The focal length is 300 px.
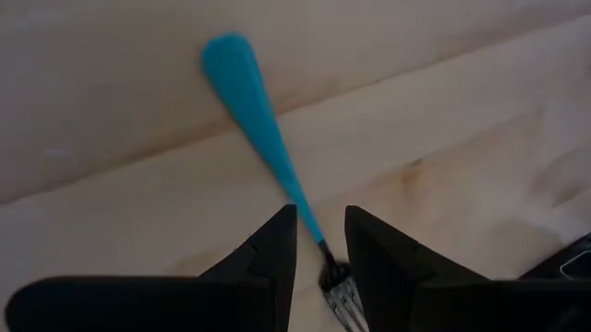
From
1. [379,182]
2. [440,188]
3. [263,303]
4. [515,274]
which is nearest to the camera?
[263,303]

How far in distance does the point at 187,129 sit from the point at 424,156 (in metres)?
0.13

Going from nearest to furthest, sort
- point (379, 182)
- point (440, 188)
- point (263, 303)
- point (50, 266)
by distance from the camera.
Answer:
point (263, 303), point (50, 266), point (379, 182), point (440, 188)

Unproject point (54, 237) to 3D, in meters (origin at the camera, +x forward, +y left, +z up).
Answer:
(0.111, 0.091, -0.026)

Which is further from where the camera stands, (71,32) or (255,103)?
(255,103)

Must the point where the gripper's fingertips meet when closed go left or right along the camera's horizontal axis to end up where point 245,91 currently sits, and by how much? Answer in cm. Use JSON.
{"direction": "left", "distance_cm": 3.1}

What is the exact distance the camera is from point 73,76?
0.312 feet

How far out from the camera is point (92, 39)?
94 millimetres

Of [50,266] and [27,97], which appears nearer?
[27,97]

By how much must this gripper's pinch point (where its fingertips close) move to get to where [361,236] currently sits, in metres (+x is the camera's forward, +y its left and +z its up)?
(-0.025, -0.008, 0.000)

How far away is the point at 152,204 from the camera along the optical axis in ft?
0.40

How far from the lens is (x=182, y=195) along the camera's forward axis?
125mm

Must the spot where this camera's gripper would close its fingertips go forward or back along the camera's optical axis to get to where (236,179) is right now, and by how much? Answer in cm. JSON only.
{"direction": "forward", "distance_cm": 2.2}

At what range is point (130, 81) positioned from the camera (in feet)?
0.34

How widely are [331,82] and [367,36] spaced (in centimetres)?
2.5

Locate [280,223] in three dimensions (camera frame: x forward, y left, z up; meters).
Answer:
(0.087, 0.005, -0.016)

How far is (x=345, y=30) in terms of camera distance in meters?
0.13

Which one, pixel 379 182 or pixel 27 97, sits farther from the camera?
pixel 379 182

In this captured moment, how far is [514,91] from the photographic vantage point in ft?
0.61

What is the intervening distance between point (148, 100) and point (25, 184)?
0.163ft

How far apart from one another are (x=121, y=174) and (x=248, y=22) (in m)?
0.07

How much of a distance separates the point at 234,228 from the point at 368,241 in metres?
0.08

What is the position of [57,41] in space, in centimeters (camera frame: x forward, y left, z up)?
(9.1, 7.3, 3.9)

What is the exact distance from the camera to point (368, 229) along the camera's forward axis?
82 millimetres

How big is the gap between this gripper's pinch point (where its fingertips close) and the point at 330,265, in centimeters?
7.4

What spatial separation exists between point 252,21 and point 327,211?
3.85 inches

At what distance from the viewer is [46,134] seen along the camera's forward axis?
0.10 meters
